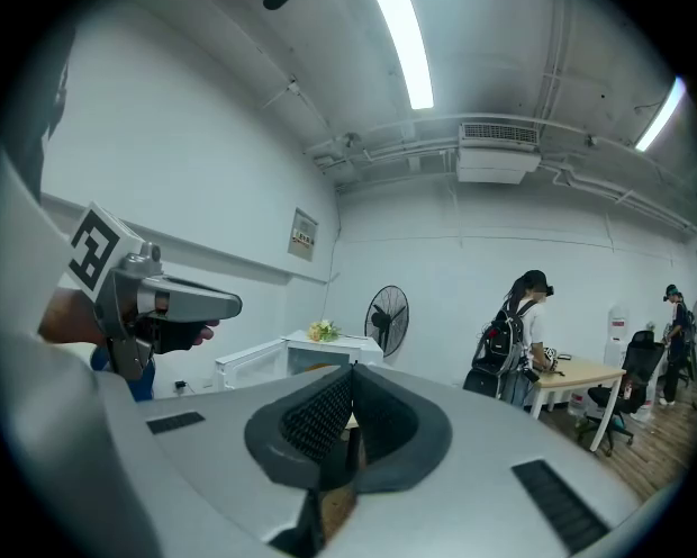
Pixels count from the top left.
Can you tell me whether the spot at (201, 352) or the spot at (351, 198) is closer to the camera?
the spot at (201, 352)
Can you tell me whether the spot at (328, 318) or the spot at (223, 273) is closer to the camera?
the spot at (223, 273)
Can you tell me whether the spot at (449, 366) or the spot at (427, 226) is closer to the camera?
the spot at (449, 366)
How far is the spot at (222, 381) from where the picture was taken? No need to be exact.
roughly 34 centimeters
